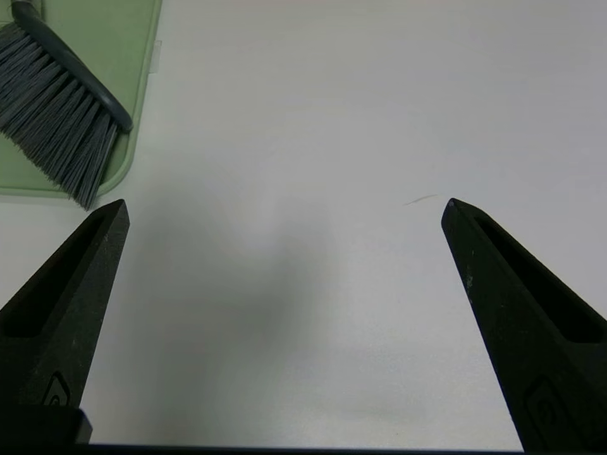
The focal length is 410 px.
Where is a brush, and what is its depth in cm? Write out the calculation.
Location: (19, 73)
Edge pixels: (11, 140), (88, 69)
Apparent size = √((88 - 11)² + (140 - 69)²) = 105 px
True size ≈ 6.4 cm
Depth = focal length × true size / apparent size = 410 × 6.4 / 105 = 25.0 cm
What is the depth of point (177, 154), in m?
0.29
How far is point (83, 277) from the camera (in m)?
0.09
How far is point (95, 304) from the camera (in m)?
0.09
